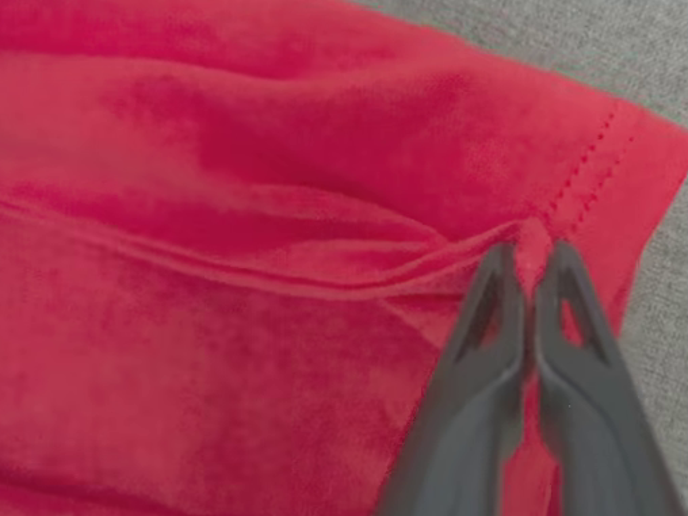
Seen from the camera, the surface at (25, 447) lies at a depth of 139 millimetres.
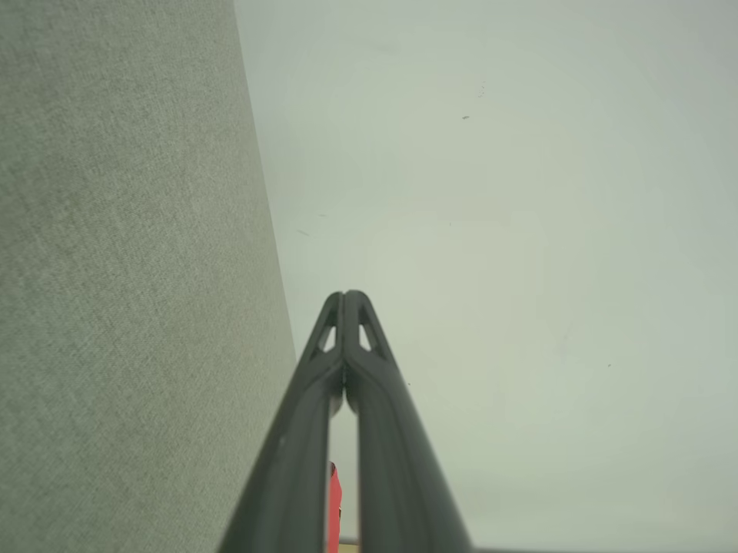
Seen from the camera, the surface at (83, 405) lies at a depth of 153 millimetres.
